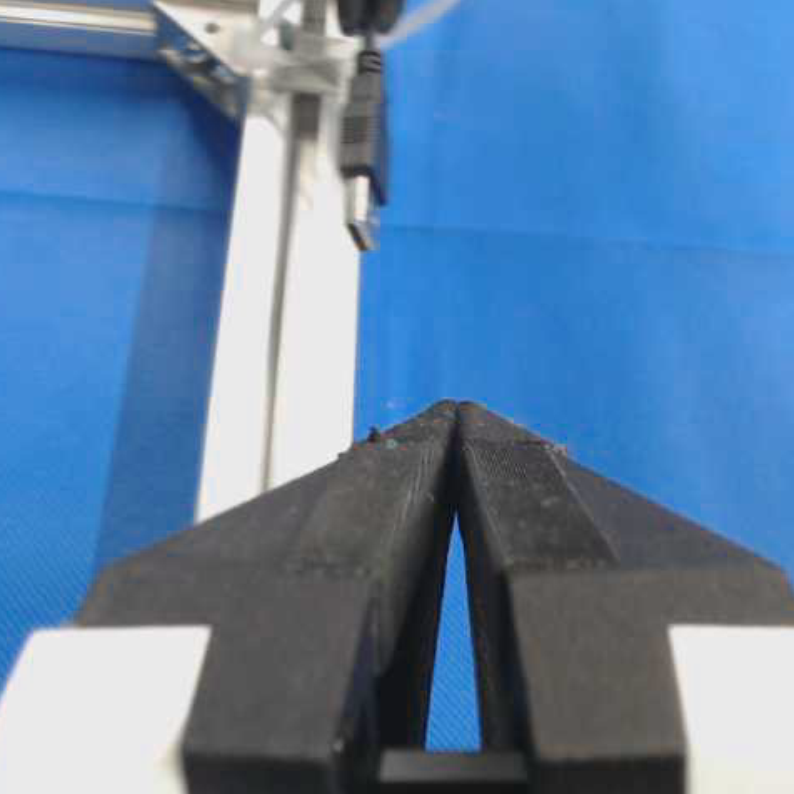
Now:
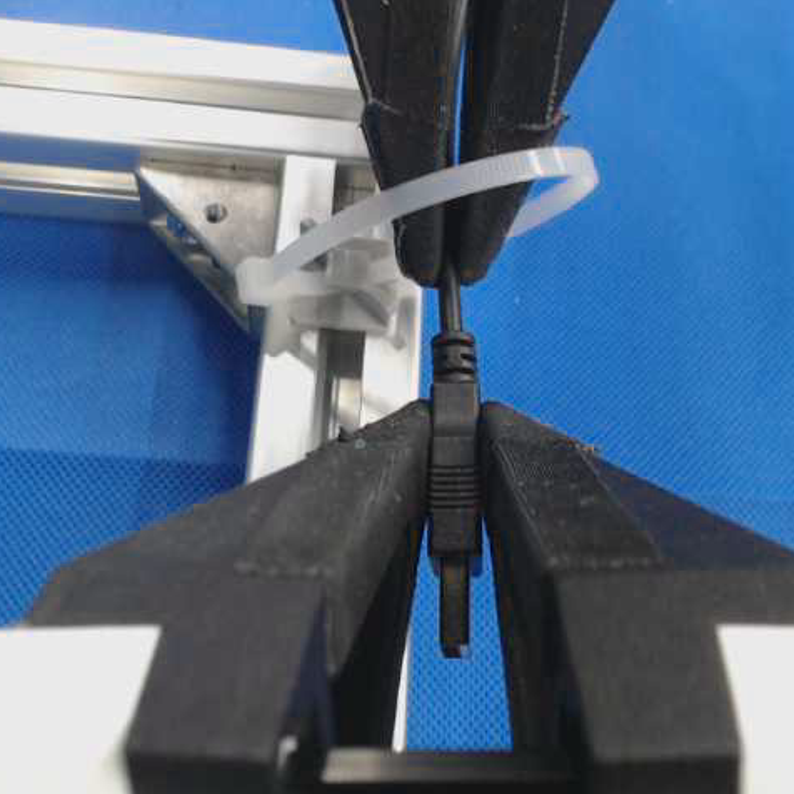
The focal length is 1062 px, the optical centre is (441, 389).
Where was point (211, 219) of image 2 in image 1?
[208, 31]
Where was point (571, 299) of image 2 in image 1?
[483, 120]
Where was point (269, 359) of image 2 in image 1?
[249, 121]
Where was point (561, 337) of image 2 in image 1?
[475, 144]
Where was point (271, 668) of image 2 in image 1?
on the gripper
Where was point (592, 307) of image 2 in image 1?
[500, 126]
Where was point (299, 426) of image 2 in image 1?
[273, 161]
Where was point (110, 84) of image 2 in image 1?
out of view
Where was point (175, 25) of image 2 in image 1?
out of view
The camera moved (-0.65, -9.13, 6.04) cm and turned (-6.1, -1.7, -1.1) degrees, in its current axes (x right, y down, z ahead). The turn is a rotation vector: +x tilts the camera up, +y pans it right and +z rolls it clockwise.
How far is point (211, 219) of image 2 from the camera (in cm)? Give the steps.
In image 1: (208, 31)
Lens distortion: small
Without the rotation = (208, 31) rotated by (6.1, 1.7, 1.1) degrees = (240, -102)
Shift in y = -102 - 219 = -321 px
Pixels from centre = -102 - 389 = -491 px
Depth = (focal length * move down - pixels from centre * move ahead) / shift = (1062 * (-9.13) - (-491) * 6.04) / (-321) = (-9696.06 - (-2965.64)) / (-321) = -6730.42 / (-321) = 21.0 cm
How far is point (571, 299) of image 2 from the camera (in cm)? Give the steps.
In image 1: (483, 120)
Lens distortion: small
Without the rotation = (483, 120) rotated by (6.1, 1.7, 1.1) degrees = (523, -4)
Shift in y = -4 - 299 = -303 px
Pixels from centre = -4 - 389 = -393 px
Depth = (focal length * move down - pixels from centre * move ahead) / shift = (1062 * (-9.13) - (-393) * 6.04) / (-303) = (-9696.06 - (-2373.72)) / (-303) = -7322.34 / (-303) = 24.2 cm
